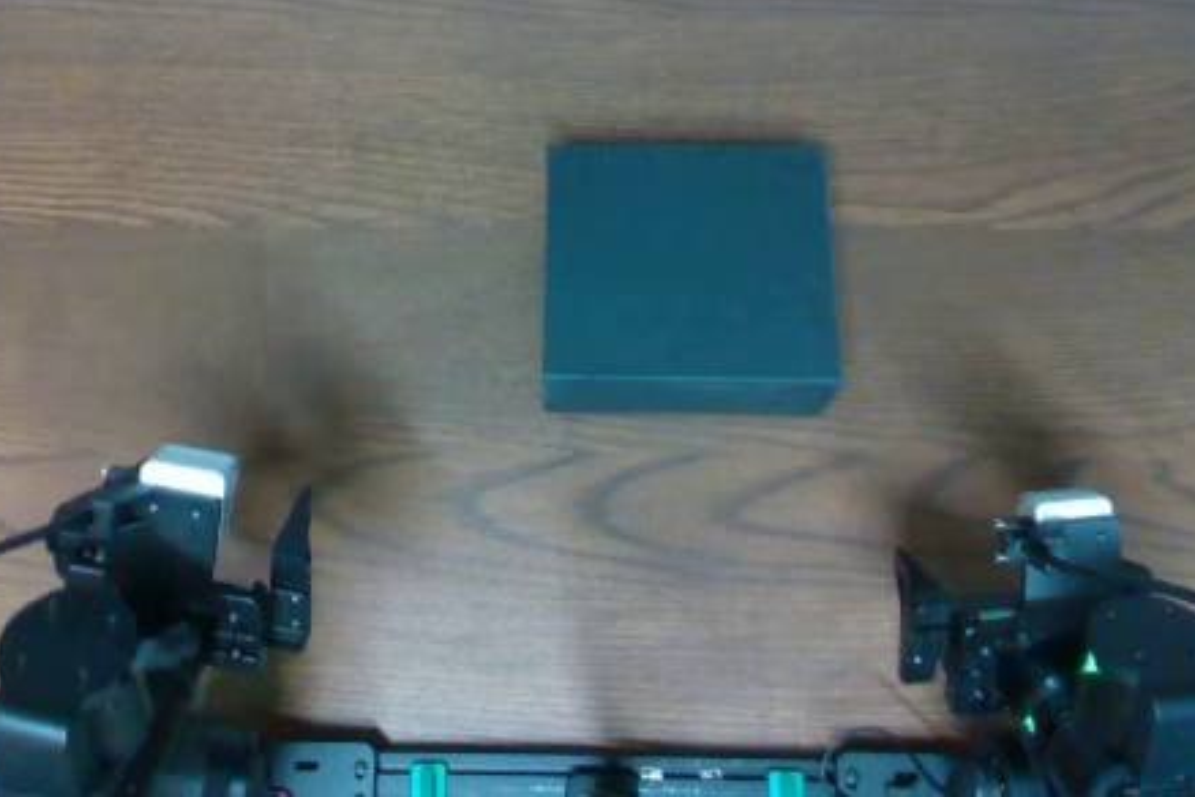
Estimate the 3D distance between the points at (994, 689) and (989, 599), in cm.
5.1
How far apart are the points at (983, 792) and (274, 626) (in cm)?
40.0
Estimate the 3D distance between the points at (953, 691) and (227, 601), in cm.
39.7
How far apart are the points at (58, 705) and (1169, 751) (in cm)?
47.0
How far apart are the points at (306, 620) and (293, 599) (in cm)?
2.3
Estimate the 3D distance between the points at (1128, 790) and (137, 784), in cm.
44.3
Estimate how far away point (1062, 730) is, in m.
0.62
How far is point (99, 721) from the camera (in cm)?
51.3
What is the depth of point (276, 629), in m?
0.67
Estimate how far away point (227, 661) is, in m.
0.66
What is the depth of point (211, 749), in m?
0.70
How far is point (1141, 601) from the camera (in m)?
0.59
